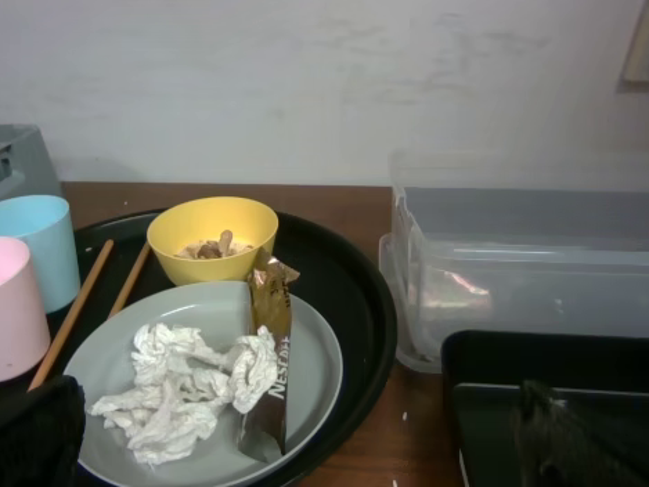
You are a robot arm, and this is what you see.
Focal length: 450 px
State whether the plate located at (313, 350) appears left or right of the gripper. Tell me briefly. Right!
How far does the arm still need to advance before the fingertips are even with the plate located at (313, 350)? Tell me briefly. About 19.1 cm.
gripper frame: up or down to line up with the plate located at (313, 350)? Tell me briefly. Shift down.
